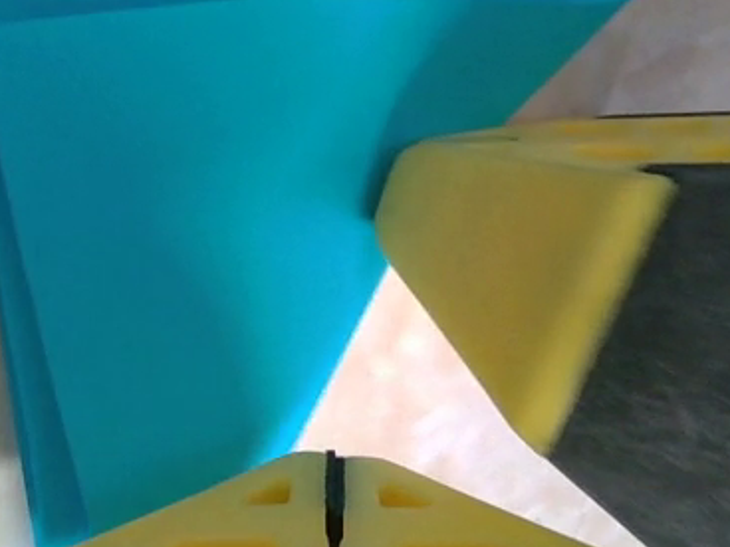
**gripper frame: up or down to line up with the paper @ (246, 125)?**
up

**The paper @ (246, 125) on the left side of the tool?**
yes

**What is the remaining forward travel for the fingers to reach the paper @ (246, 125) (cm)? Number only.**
2.2

